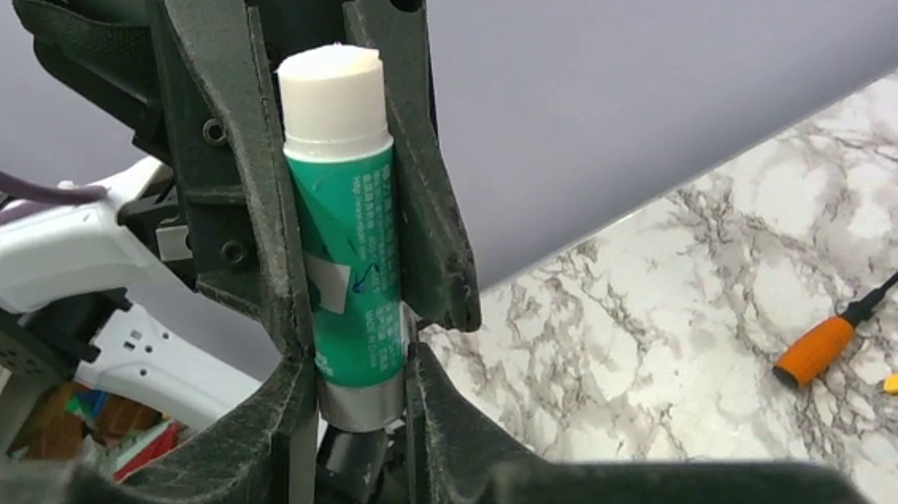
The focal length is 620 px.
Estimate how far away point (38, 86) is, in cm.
60.9
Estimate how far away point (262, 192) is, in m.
0.101
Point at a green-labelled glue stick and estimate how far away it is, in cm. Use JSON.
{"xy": [338, 143], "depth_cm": 10.0}
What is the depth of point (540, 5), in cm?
61.3
